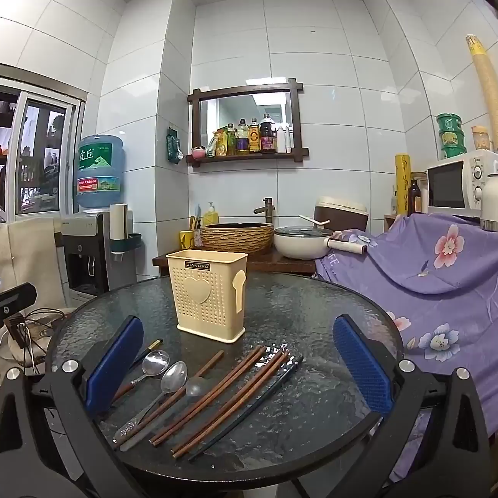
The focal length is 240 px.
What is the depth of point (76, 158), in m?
1.103
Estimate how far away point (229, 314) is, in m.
0.399
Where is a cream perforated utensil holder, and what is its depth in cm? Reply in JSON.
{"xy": [208, 280], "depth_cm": 40.0}
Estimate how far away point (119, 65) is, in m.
1.098
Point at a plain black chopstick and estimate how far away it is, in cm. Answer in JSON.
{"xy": [282, 379], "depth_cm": 29.8}
